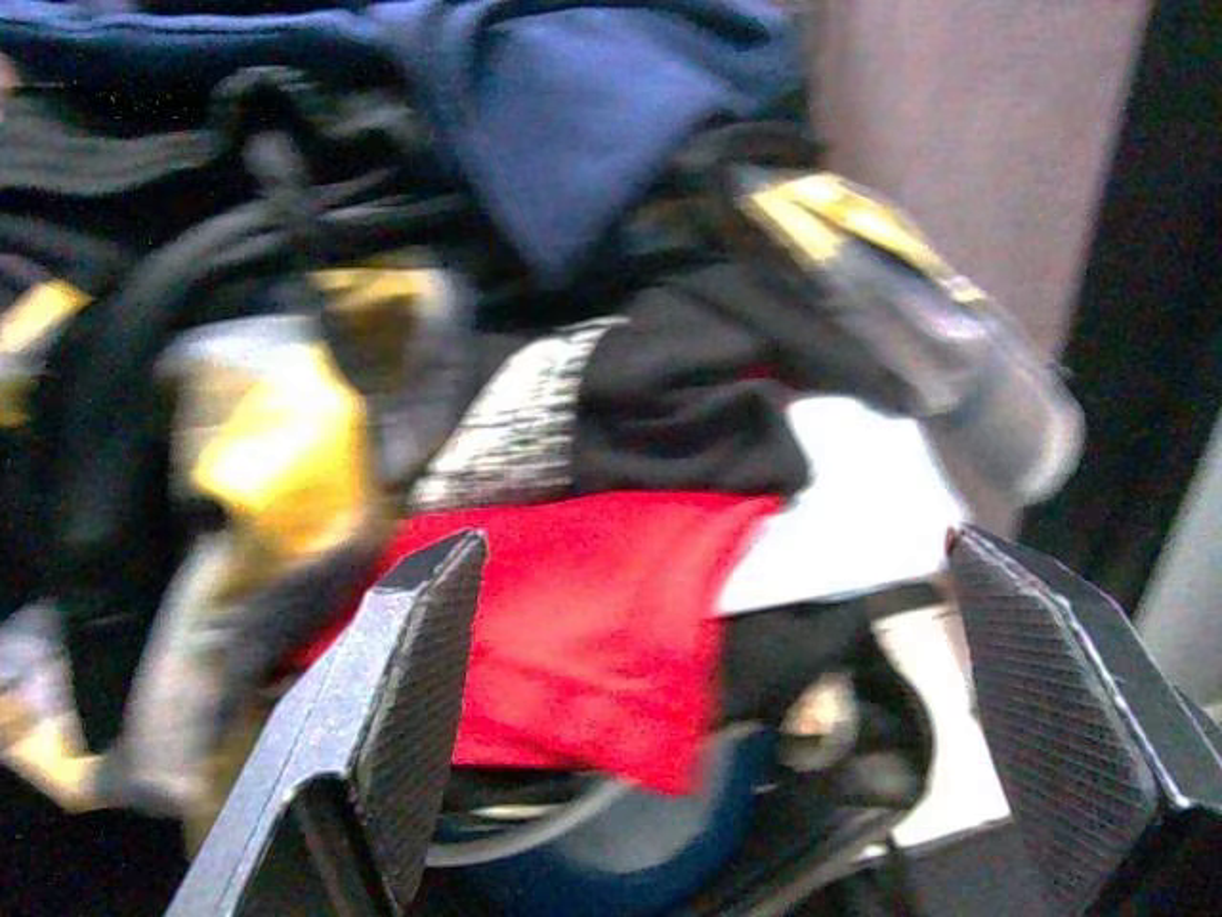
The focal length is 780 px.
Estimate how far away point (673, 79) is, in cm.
24.1
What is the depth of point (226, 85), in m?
0.204
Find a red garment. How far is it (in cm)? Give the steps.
Pixel: (571, 610)
Edge pixels: (569, 769), (585, 498)
Size in pixels = sqrt((585 - 569)^2 + (769 - 498)^2) = 271 px
Actual size ≈ 6.8 cm
Depth = focal length * actual size / size in pixels = 780 * 6.8 / 271 = 19.6 cm
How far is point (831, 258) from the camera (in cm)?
25.8
